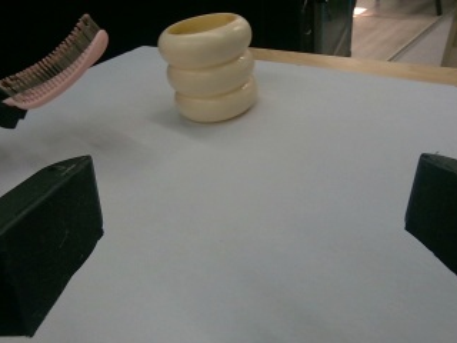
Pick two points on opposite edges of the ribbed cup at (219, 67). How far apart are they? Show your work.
True size: about 9.6 cm
Edges: (167, 72), (253, 64)
Apparent size = sqrt((253 - 167)^2 + (72 - 64)^2) = 86 px
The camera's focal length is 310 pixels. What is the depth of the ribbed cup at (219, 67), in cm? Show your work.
Distance = focal length * true size / apparent size = 310 * 9.6 / 86 = 34.6 cm
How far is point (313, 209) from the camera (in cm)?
23.2
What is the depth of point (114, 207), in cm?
27.1
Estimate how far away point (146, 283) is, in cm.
20.5
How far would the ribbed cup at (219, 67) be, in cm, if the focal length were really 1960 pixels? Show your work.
Distance = focal length * true size / apparent size = 1960 * 9.6 / 86 = 218.8 cm
